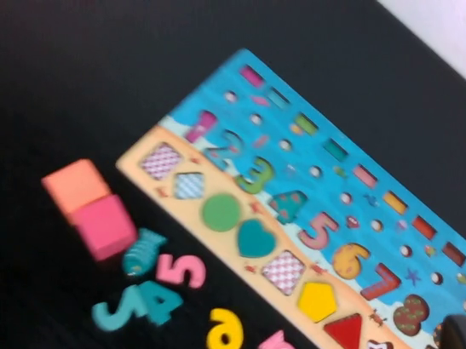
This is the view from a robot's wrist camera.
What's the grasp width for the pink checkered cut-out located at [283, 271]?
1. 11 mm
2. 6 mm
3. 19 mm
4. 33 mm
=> 4. 33 mm
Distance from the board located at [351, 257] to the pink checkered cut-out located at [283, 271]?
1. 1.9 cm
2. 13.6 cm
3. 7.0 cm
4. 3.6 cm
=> 3. 7.0 cm
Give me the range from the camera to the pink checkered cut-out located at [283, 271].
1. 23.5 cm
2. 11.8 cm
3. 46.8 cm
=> 3. 46.8 cm
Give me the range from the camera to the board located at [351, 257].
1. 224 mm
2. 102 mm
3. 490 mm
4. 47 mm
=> 3. 490 mm
